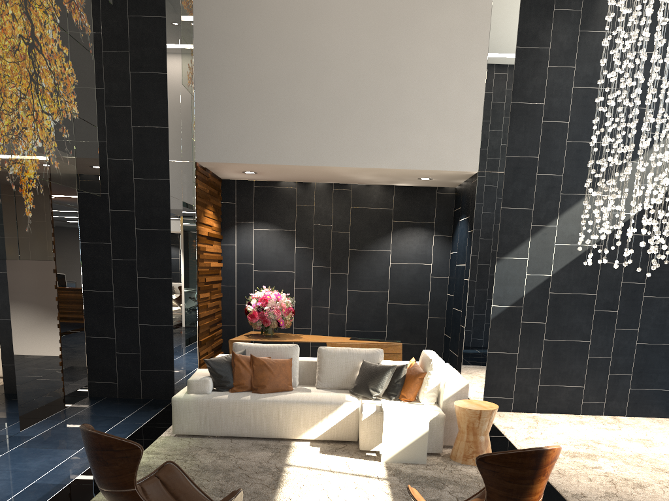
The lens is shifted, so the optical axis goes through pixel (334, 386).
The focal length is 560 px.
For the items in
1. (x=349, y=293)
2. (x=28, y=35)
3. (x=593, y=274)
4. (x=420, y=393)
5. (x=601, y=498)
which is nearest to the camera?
(x=28, y=35)

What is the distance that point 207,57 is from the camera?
6.17 meters

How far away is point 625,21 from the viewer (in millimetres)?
6039

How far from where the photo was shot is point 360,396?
5.73m

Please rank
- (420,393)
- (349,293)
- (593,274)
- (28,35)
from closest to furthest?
(28,35), (420,393), (593,274), (349,293)

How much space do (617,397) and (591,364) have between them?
54 cm

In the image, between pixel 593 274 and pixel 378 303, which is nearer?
pixel 593 274

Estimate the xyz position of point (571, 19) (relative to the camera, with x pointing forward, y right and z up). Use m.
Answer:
(6.04, 2.54, 3.94)

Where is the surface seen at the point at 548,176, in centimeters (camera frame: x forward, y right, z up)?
(637, 242, 237)

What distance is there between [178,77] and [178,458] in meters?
4.26

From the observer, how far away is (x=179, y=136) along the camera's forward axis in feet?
20.8

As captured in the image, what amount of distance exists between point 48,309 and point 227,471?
21.8 feet

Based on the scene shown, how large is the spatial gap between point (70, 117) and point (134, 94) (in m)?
2.21

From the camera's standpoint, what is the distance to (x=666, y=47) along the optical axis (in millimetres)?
6087

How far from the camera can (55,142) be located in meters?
4.18

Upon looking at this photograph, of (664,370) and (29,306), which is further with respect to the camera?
(29,306)

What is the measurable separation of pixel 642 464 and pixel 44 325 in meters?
9.14

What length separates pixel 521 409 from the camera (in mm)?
6941

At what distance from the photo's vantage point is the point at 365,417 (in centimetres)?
513

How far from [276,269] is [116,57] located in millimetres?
3064

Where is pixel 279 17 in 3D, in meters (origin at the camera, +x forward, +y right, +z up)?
(6.08, -0.59, 3.98)

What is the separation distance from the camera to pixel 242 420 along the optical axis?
543cm

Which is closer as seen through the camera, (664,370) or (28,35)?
(28,35)
